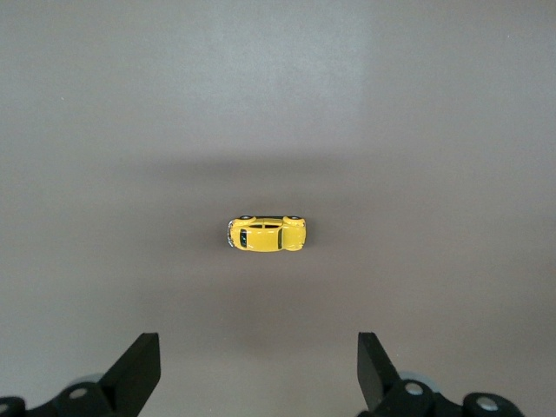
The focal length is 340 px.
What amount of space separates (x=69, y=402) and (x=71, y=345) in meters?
0.528

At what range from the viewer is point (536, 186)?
1.585 feet

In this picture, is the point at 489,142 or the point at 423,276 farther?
the point at 423,276

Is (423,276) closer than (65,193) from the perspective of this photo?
No

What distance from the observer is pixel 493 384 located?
587 mm

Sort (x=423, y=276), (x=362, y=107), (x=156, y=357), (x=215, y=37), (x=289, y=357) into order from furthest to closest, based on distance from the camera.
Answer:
1. (x=289, y=357)
2. (x=423, y=276)
3. (x=362, y=107)
4. (x=215, y=37)
5. (x=156, y=357)

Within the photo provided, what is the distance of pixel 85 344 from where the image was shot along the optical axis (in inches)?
20.78

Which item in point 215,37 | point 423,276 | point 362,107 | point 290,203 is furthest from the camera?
point 423,276

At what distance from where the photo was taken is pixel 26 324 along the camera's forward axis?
1.684 feet

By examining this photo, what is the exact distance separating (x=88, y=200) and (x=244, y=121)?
0.242 meters

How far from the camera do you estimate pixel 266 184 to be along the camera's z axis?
466 mm

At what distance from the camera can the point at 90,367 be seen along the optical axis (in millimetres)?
541

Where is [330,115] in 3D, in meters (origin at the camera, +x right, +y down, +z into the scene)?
(0.066, -0.127, 0.443)

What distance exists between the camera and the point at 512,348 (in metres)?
0.566

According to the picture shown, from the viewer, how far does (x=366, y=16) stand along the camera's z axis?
1.343 feet

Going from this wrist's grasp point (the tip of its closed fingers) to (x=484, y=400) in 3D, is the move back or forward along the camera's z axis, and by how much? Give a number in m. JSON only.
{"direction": "back", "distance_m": 0.069}

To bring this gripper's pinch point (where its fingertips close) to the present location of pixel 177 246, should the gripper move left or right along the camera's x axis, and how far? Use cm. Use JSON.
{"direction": "left", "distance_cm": 13.9}

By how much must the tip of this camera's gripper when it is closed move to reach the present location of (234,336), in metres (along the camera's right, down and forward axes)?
(-0.063, 0.136, 0.371)

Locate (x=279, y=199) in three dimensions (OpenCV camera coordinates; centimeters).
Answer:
(-0.2, -1.8, 47.3)

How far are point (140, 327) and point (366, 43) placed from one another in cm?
52.1

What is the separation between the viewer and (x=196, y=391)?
564mm

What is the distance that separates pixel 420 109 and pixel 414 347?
1.247 feet

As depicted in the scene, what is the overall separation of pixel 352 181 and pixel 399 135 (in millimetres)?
87

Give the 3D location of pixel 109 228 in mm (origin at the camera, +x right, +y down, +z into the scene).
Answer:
(-242, 24, 474)

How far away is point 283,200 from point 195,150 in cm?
13.7

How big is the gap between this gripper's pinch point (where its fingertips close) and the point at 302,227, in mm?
303
